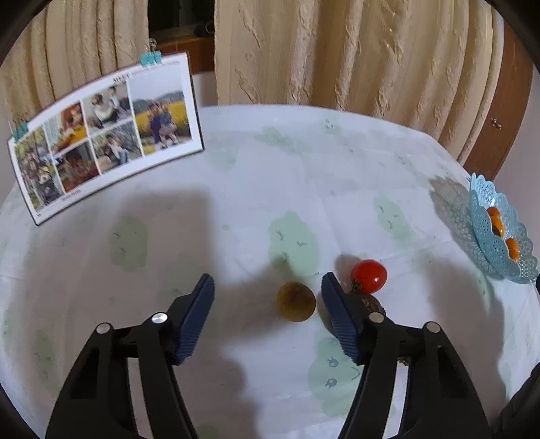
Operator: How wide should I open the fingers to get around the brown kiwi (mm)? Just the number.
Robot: 26
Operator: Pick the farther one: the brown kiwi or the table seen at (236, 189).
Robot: table
